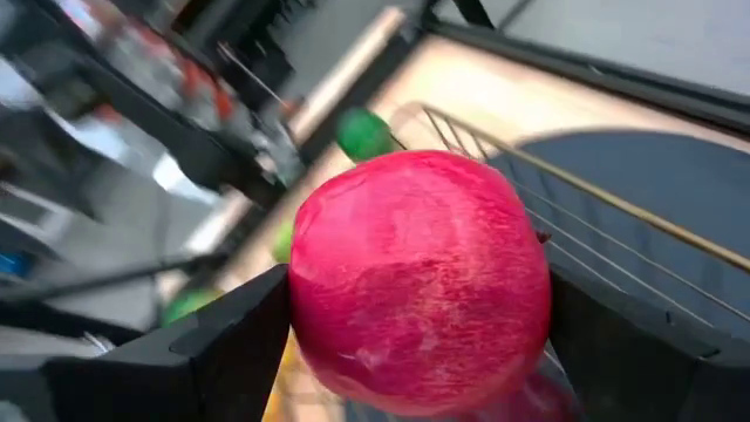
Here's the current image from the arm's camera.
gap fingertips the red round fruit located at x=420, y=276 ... 2.6 cm
